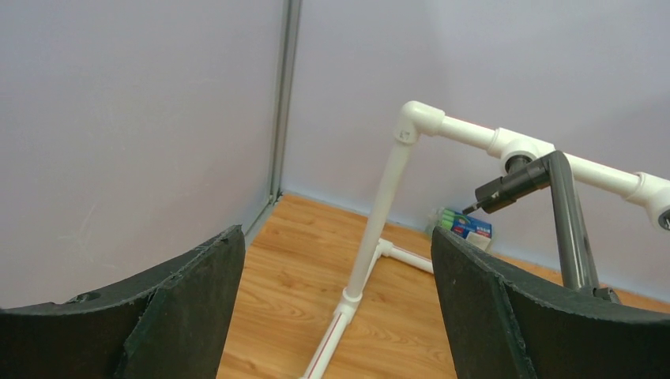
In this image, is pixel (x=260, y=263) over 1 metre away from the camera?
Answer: no
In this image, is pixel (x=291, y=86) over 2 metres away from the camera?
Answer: no
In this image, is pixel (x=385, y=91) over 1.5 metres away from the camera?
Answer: no
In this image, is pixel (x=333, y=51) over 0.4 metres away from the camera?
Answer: yes
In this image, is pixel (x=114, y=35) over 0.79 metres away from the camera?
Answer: no
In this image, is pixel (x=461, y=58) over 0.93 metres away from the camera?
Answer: no
